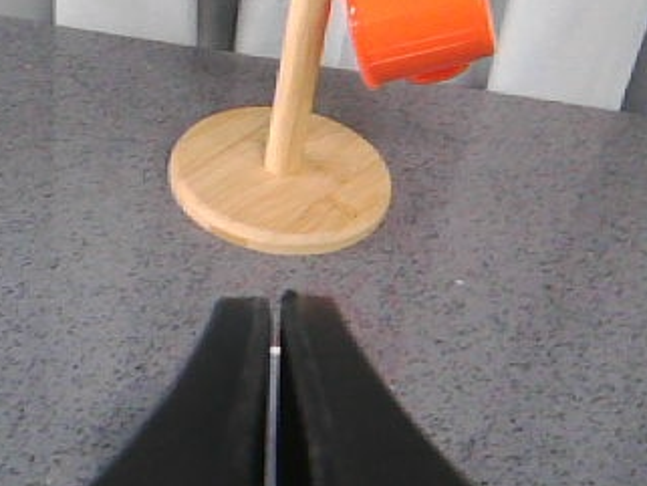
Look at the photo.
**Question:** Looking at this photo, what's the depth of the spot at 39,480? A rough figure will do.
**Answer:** 16 inches

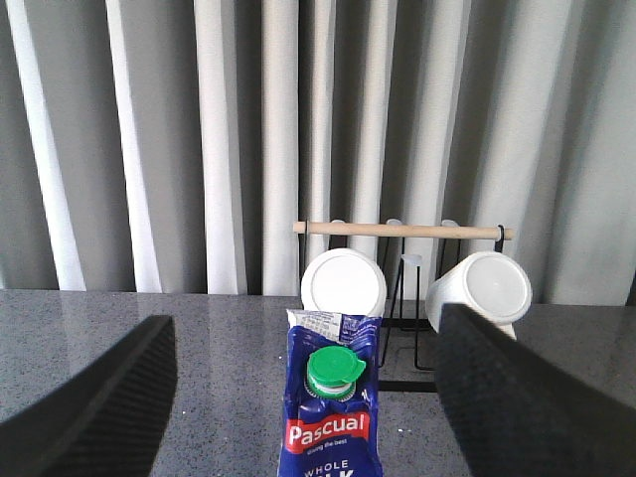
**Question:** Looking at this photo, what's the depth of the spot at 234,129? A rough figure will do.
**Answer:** 25 inches

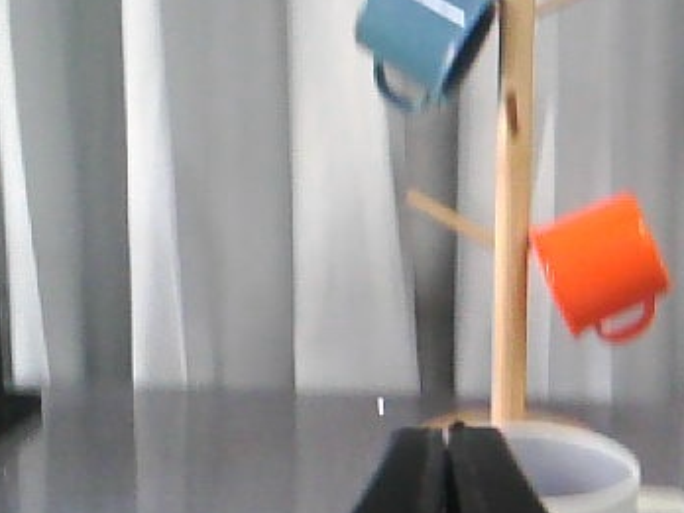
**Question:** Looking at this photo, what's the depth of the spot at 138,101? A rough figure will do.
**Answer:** 31 inches

